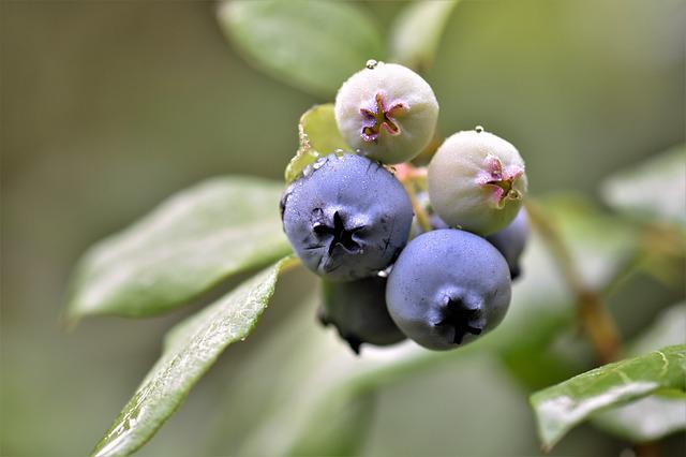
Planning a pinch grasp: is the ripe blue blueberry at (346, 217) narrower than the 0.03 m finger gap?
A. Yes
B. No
A.
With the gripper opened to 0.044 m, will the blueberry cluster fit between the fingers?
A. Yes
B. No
A.
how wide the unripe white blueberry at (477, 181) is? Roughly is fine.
0.01 m
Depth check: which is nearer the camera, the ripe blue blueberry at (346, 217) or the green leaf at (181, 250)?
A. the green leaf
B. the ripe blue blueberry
B.
